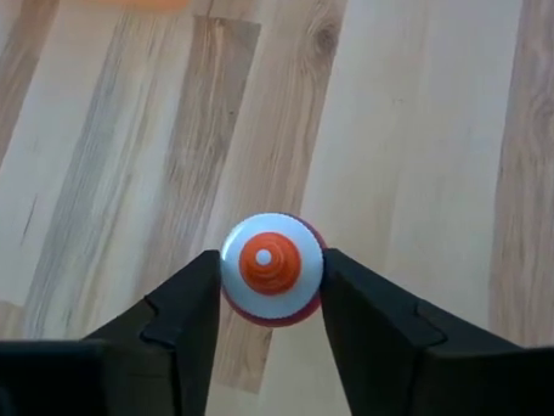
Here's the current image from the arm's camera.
How distant is the upright orange food coloring bottle at (269, 270) from the gripper fingertips (millimetres)?
Answer: It measures 12 millimeters.
